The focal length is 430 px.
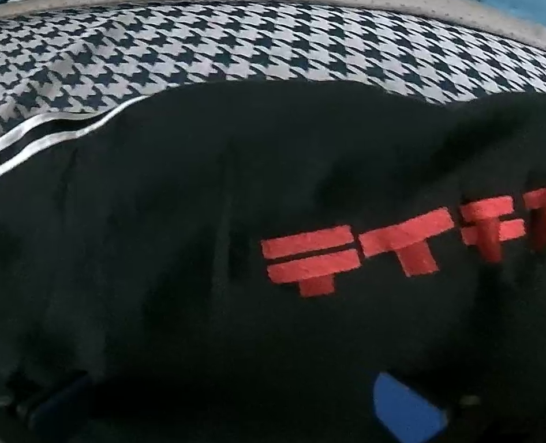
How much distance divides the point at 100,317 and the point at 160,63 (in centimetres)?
17.9

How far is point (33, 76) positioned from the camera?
0.819 ft

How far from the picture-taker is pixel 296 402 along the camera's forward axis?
142 mm

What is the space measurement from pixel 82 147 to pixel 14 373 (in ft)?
0.360

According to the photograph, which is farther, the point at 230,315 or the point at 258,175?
the point at 258,175

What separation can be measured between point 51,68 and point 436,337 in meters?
0.280

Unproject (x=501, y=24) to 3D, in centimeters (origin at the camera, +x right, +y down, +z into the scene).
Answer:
(20.3, -18.0, 31.4)

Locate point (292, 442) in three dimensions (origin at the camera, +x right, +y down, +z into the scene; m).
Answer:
(0.008, 0.073, 0.129)

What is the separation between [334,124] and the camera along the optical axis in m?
0.187

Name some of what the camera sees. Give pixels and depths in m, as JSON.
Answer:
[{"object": "black garment", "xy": [167, 251], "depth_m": 0.168}]

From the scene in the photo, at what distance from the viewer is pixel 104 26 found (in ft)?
0.939

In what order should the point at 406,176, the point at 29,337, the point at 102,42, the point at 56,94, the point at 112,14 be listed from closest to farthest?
the point at 29,337
the point at 406,176
the point at 56,94
the point at 102,42
the point at 112,14

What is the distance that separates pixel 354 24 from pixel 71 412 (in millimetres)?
305

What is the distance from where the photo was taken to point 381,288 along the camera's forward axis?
16.5 cm

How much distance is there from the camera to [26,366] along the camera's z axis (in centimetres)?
14.2

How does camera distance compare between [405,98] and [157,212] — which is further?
[405,98]

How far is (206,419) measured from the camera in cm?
13.7

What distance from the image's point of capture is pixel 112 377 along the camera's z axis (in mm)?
142
